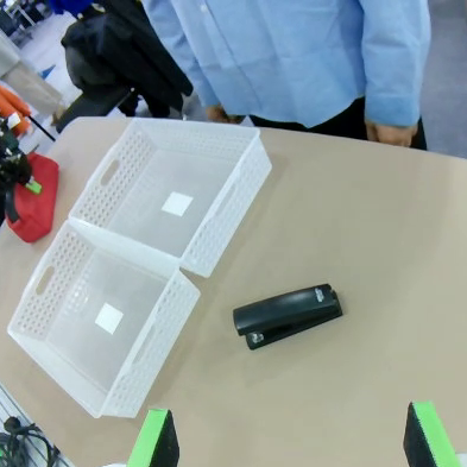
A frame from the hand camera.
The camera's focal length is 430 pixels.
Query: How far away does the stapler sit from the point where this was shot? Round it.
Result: 46 centimetres
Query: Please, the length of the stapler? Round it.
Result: 11 centimetres
